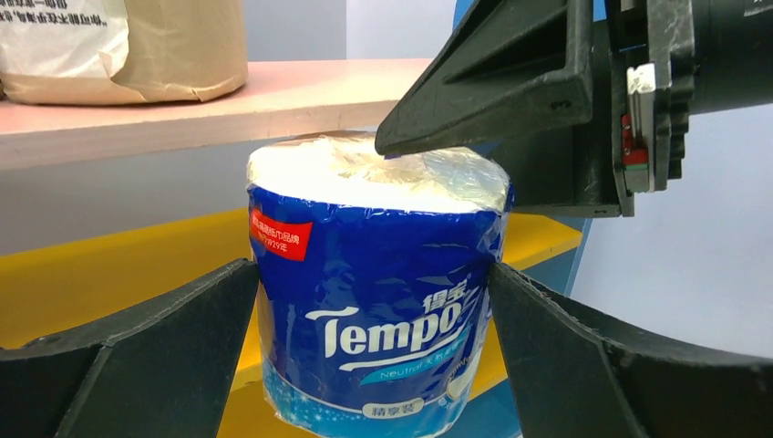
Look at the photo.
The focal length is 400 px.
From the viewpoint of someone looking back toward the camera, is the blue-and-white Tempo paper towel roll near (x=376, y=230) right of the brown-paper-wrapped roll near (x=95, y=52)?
no
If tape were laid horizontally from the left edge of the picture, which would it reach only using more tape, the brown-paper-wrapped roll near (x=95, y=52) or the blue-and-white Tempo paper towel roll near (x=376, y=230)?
the blue-and-white Tempo paper towel roll
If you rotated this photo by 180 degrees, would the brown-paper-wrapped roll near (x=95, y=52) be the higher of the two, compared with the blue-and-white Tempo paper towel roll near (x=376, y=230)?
no
